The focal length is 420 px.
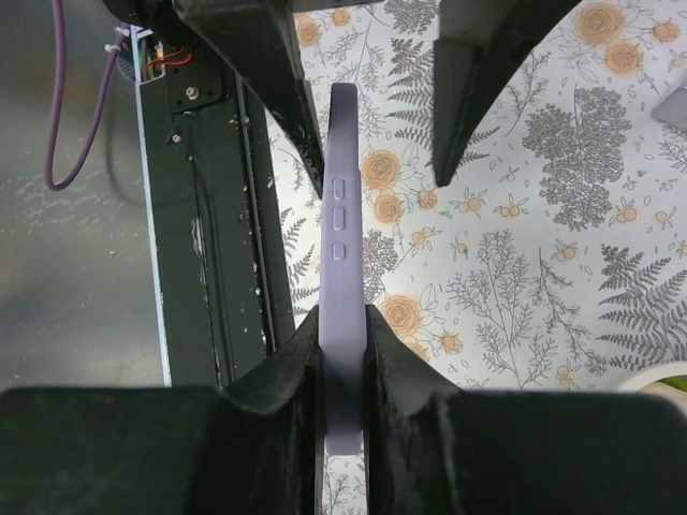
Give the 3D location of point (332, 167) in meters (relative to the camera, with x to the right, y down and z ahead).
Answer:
(-0.005, -0.033, 0.146)

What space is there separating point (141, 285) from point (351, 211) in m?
0.429

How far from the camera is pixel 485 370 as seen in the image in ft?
1.269

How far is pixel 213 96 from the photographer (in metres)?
0.471

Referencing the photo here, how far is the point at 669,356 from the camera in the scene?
0.351 metres

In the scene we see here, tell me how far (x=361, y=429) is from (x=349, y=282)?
1.52 inches

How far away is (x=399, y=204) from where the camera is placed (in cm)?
41.7

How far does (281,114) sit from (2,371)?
0.594 m

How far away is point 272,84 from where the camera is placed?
0.441ft

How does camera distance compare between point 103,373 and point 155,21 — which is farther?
point 103,373

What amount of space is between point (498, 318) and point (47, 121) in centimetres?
59.7

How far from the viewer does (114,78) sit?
51.7 centimetres

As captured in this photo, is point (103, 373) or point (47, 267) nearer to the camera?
point (103, 373)

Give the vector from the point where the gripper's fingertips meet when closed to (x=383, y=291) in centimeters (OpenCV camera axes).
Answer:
(3.7, 0.9, 26.6)

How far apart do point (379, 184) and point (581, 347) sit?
23.9 centimetres

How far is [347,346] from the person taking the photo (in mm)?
106

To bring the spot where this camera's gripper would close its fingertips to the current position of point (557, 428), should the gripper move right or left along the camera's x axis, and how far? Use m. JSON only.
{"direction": "right", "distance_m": 0.018}

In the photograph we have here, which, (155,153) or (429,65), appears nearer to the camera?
(429,65)

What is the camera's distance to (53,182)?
0.518 m

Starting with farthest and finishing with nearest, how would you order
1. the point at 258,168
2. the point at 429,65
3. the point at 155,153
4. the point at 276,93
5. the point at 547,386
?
the point at 155,153
the point at 258,168
the point at 429,65
the point at 547,386
the point at 276,93

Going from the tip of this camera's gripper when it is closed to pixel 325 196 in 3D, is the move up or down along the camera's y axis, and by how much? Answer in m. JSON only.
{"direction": "up", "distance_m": 0.040}

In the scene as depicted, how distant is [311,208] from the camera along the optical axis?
44.0 cm

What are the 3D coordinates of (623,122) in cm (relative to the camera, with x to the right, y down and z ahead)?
(24.6, -12.4, 37.2)

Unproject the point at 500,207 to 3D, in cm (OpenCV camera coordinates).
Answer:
(14.3, -5.1, 39.3)

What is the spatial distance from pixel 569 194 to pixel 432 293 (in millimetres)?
153

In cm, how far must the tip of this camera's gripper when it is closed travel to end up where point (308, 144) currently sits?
6.8

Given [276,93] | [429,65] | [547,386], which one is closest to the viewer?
[276,93]
